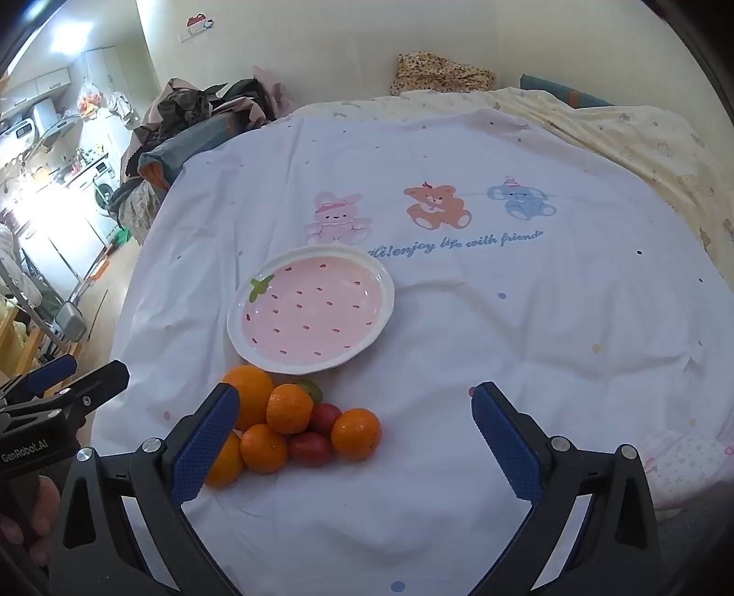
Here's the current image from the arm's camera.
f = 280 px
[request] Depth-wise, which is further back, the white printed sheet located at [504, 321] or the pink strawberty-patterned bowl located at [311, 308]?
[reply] pink strawberty-patterned bowl
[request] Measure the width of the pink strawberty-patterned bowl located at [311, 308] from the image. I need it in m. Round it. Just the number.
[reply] 0.20
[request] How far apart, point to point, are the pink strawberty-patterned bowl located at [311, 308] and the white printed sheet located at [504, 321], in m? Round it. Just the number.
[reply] 0.23
